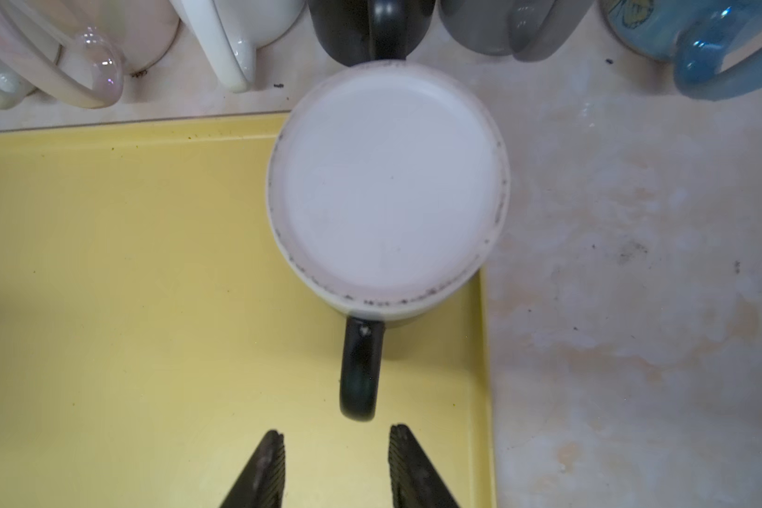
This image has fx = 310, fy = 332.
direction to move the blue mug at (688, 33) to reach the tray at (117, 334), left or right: left
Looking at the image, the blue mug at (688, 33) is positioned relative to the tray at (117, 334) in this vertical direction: up.
